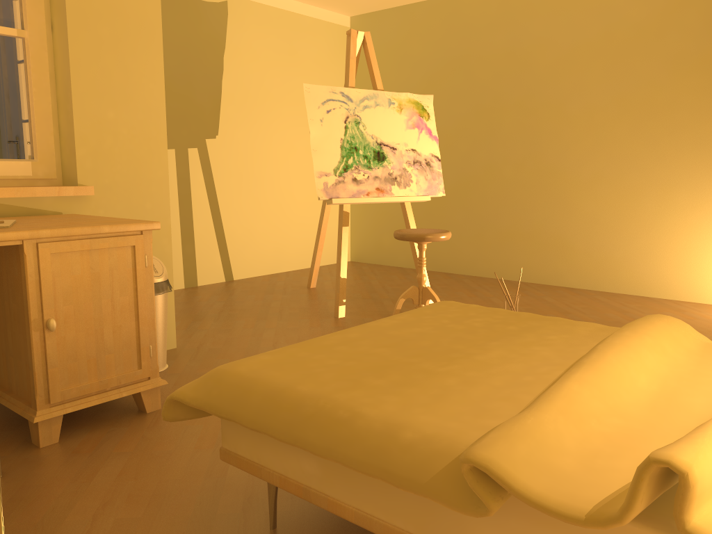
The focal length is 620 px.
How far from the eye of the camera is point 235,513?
164 centimetres

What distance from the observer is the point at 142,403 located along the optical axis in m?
2.32

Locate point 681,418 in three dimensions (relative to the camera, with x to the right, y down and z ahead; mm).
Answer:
(634, 296, 1200)

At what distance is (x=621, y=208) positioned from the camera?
456cm

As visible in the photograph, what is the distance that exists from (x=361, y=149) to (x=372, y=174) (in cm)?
18

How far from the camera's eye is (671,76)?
4249 mm

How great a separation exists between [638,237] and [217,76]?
3442 millimetres

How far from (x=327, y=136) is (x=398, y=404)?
2.80 meters

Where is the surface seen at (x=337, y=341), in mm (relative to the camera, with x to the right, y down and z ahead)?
(-52, 211, 1742)

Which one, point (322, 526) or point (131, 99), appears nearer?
point (322, 526)

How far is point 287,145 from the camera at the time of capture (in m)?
5.53

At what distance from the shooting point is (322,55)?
5758 millimetres

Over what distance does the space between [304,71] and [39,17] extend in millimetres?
3168

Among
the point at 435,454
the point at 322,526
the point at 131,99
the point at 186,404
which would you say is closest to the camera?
the point at 435,454

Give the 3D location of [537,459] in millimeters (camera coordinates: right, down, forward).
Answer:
(290, 308, 987)

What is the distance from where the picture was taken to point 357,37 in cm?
405

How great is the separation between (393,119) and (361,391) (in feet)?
10.1

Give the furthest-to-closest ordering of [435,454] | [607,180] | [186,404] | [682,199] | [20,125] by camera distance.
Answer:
[607,180] → [682,199] → [20,125] → [186,404] → [435,454]

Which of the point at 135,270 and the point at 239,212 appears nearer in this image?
the point at 135,270

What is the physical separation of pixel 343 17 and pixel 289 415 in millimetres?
5359

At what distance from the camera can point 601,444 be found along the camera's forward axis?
3.54ft

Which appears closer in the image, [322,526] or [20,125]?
[322,526]

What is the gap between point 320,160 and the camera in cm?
379
